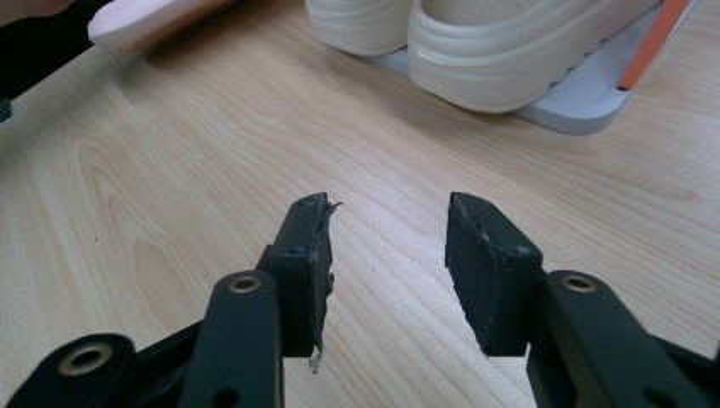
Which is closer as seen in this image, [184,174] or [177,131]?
[184,174]

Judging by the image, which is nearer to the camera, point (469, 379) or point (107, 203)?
point (469, 379)

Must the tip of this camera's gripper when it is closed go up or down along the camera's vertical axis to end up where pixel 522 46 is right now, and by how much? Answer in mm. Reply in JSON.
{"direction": "up", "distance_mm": 84}

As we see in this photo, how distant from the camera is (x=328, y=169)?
0.24 m

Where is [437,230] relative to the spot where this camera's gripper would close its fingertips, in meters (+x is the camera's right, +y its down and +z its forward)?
(0.033, 0.008, 0.088)

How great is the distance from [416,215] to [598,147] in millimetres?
106

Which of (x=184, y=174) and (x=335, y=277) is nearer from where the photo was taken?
(x=335, y=277)

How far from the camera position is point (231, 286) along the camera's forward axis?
0.230ft

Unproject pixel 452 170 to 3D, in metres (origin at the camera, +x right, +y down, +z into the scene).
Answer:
(0.055, -0.019, 0.218)

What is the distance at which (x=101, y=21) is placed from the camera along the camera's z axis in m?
0.33

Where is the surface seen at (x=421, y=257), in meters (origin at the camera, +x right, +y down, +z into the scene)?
(0.033, 0.028, 0.194)

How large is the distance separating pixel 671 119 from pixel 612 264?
0.10 meters

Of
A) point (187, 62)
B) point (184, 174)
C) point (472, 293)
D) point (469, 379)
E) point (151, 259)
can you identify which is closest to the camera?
point (472, 293)

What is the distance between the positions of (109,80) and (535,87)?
1.327 feet

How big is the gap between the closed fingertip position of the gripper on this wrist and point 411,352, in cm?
8.7

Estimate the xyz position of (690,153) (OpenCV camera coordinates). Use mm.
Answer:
(169, -25, 187)

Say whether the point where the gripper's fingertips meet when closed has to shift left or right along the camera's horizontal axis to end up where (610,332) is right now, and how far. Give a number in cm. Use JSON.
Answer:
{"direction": "right", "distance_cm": 3.0}

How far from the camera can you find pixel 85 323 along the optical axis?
22.7cm

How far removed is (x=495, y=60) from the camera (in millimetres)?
184

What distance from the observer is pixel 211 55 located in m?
0.36

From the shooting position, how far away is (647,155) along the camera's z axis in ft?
0.63

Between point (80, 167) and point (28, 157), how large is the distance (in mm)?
79

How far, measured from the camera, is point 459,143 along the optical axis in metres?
0.23

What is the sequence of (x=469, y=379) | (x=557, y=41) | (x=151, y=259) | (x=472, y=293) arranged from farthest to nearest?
(x=151, y=259)
(x=557, y=41)
(x=469, y=379)
(x=472, y=293)

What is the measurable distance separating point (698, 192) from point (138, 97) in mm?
423

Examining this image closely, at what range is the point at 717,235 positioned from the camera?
0.16 metres

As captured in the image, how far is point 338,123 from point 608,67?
0.17 metres
